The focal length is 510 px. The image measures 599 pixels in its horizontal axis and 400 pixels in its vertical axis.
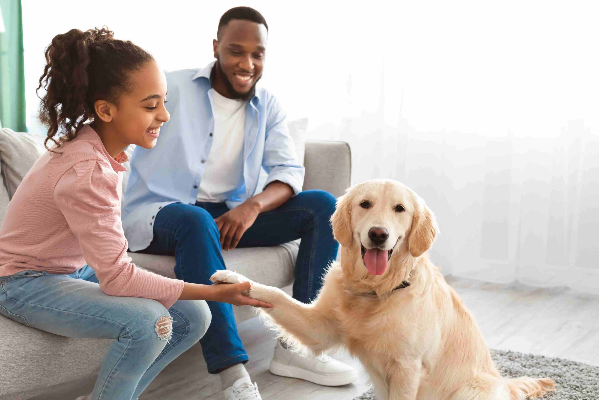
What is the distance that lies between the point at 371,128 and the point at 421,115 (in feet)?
1.37

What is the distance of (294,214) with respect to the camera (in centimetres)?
221

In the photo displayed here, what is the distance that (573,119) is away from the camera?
3.29 m

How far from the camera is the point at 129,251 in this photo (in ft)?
6.86

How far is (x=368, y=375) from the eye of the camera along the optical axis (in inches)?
64.0

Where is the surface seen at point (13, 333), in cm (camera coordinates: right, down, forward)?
(-73, 34, 131)

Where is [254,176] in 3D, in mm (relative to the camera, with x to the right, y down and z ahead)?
(-206, -105, 2324)

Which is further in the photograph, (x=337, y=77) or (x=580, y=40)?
(x=337, y=77)

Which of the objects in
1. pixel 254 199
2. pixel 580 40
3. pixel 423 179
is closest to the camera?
pixel 254 199

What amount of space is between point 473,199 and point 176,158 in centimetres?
233

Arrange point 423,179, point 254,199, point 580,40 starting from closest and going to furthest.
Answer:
point 254,199
point 580,40
point 423,179

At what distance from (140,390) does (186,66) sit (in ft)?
10.0

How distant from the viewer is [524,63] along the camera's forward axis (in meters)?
3.39

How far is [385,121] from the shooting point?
153 inches

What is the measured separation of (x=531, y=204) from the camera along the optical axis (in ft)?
11.5

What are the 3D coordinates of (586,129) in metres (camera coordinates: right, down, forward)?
(1.83, -0.45, 3.25)

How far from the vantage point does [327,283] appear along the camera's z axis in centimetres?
172

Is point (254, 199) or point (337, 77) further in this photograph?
point (337, 77)

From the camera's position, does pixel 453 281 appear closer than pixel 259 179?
No

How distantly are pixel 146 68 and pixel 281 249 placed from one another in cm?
112

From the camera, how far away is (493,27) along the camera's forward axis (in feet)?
11.3

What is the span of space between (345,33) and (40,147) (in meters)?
2.52

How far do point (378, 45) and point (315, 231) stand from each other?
2.18m
